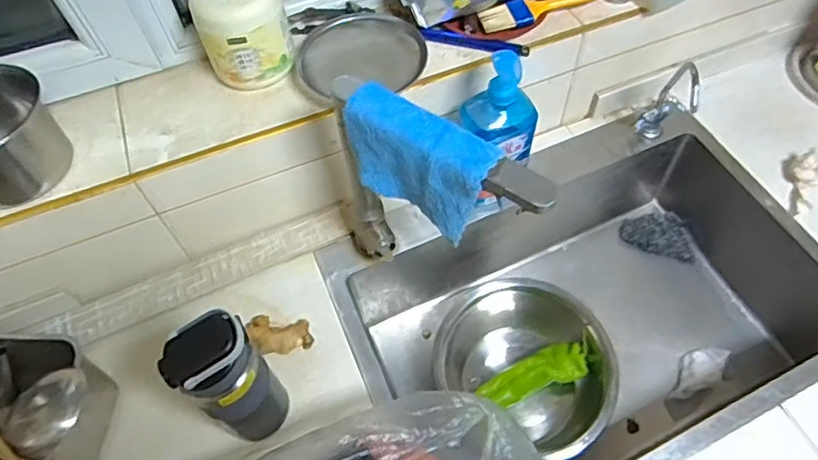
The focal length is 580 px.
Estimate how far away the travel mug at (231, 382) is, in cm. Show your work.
Edge pixels: (186, 324), (260, 440)
True size ≈ 14.3 cm
Size in the image = √((260 − 186)² + (440 − 324)²) = 138 px
Distance from the camera = focal length × true size / size in the image = 580 × 14.3 / 138 = 60.1 cm
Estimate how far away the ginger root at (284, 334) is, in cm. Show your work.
Edge pixels: (248, 334), (313, 336)
True size ≈ 8.3 cm
Size in the image = √((313 − 248)² + (336 − 334)²) = 65 px
Distance from the camera = focal length × true size / size in the image = 580 × 8.3 / 65 = 74.1 cm
